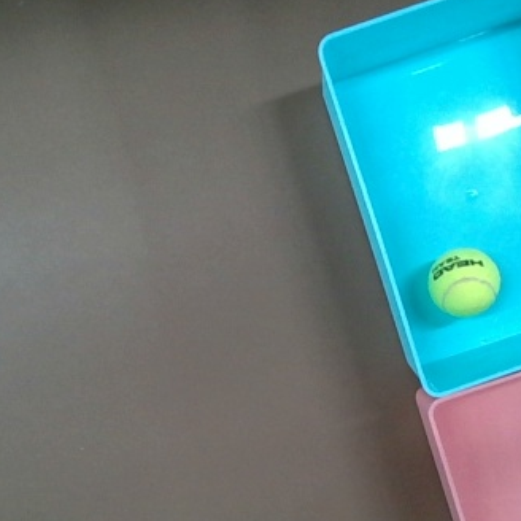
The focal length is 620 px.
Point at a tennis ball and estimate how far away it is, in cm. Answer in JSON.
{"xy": [463, 281], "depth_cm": 57.1}
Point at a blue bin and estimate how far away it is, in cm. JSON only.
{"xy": [482, 104], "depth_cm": 61.2}
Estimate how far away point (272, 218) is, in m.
0.621
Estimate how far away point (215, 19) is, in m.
0.604
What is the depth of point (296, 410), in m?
0.637
